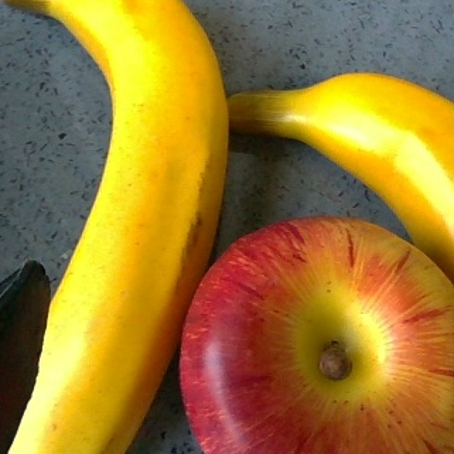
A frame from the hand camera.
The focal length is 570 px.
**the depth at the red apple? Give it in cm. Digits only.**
12.3

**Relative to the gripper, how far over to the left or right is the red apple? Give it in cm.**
1.5 right

